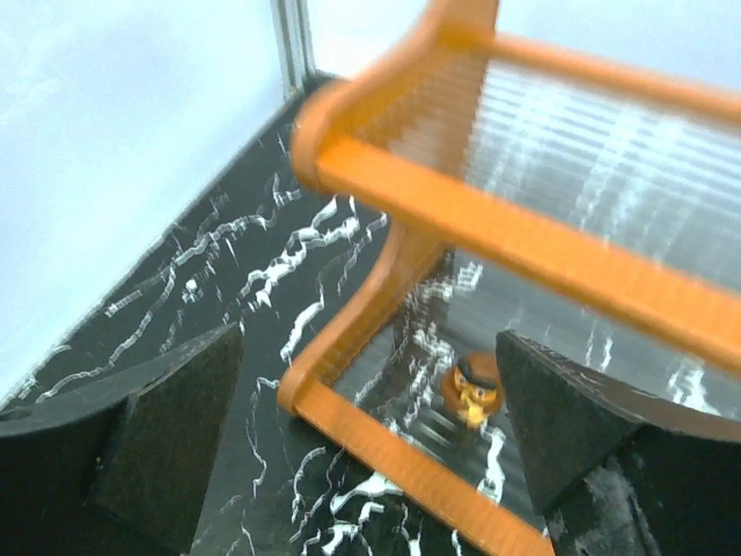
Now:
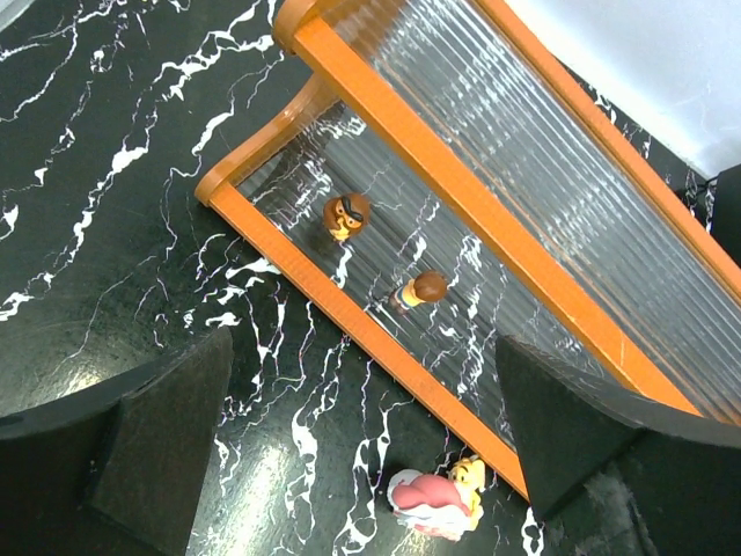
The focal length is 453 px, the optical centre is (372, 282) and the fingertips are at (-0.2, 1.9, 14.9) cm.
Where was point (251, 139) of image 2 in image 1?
[336, 319]
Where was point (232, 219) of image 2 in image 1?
[324, 426]
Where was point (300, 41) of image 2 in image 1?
[330, 169]
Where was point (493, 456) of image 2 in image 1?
out of view
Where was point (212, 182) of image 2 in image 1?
[294, 381]
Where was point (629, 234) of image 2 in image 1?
out of view
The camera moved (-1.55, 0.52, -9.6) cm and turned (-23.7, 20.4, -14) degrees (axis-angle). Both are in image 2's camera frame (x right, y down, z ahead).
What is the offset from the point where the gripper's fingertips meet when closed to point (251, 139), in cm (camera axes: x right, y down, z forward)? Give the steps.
In image 1: (336, 319)
Lens distortion: small
With the camera's turn undone = (336, 319) rotated by (23.7, -20.4, 14) degrees = (169, 85)
Shift in x = 169 − 251 = -82 px
Pixels from centre = 169 − 372 = -203 px
Depth = (focal length × move right − pixels from centre × move ahead) ÷ shift = (453 × (-1.55) − (-203) × (-9.6)) ÷ (-82) = (-702.15 − 1948.8) ÷ (-82) = -2650.95 ÷ (-82) = 32.3 cm
Right of the camera = (x − centre x) × depth ÷ focal length = (251 − 372) × 32.3 ÷ 453 = -8.6 cm
Down from the camera = (y − centre y) × depth ÷ focal length = (139 − 282) × 32.3 ÷ 453 = -10.2 cm
Offset = (right, down, depth) − fingertips = (-8.6, -10.2, 32.3) − (-0.2, 1.9, 14.9) = (-8.4, -12.1, 17.4) cm
Would closing now pinch that exact spot? no
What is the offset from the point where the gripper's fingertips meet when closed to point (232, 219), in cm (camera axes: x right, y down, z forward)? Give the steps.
In image 1: (324, 426)
Lens distortion: small
With the camera's turn undone = (324, 426) rotated by (23.7, -20.4, 14) degrees = (138, 201)
Shift in x = 138 − 232 = -94 px
Pixels from centre = 138 − 372 = -234 px
Depth = (focal length × move right − pixels from centre × move ahead) ÷ shift = (453 × (-1.55) − (-234) × (-9.6)) ÷ (-94) = (-702.15 − 2246.4) ÷ (-94) = -2948.55 ÷ (-94) = 31.4 cm
Right of the camera = (x − centre x) × depth ÷ focal length = (232 − 372) × 31.4 ÷ 453 = -9.7 cm
Down from the camera = (y − centre y) × depth ÷ focal length = (219 − 282) × 31.4 ÷ 453 = -4.4 cm
Offset = (right, down, depth) − fingertips = (-9.7, -4.4, 31.4) − (-0.2, 1.9, 14.9) = (-9.5, -6.3, 16.5) cm
Would closing now pinch that exact spot? no
